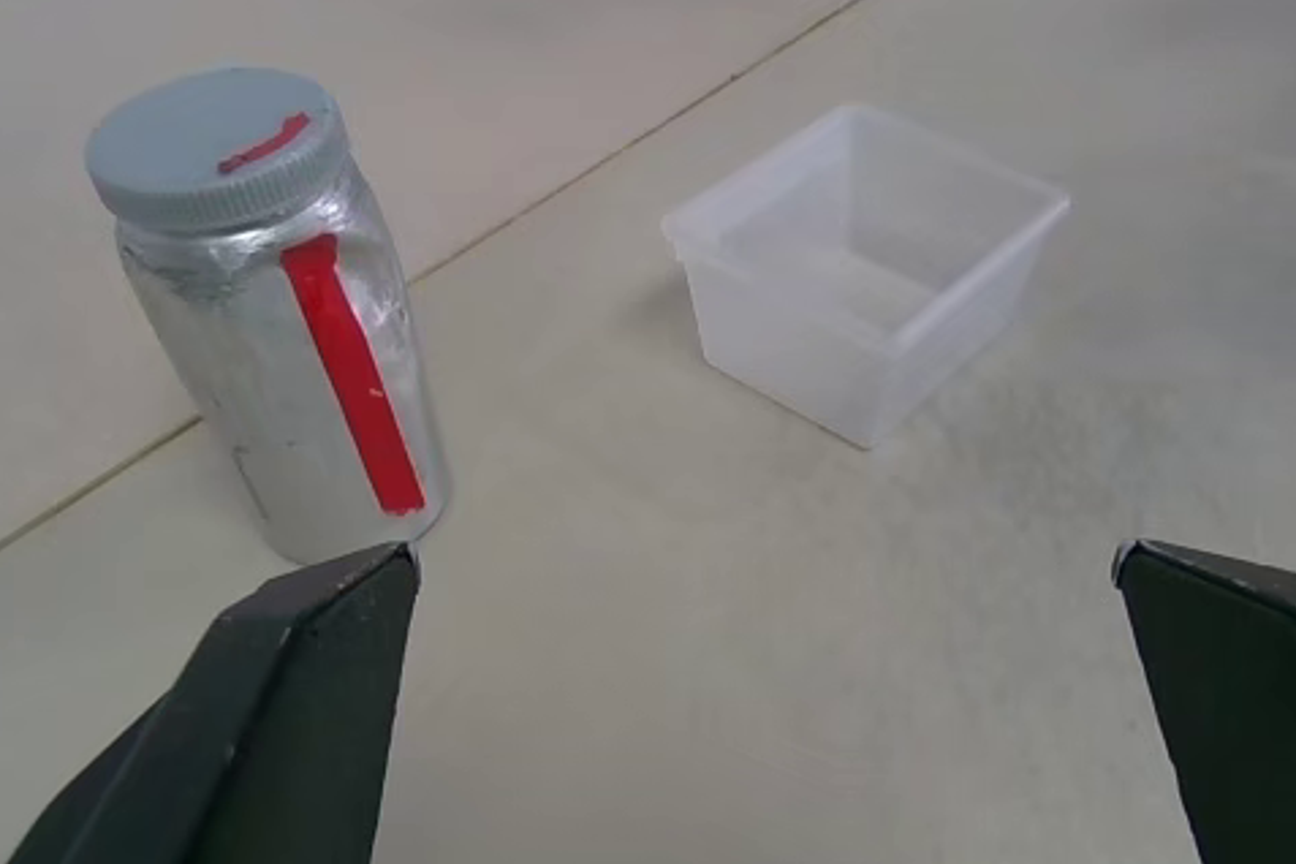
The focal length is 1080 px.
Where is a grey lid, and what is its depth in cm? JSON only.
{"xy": [235, 145], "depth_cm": 20.3}
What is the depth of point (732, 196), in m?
0.300
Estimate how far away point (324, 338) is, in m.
0.224
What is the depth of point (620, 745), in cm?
23.2
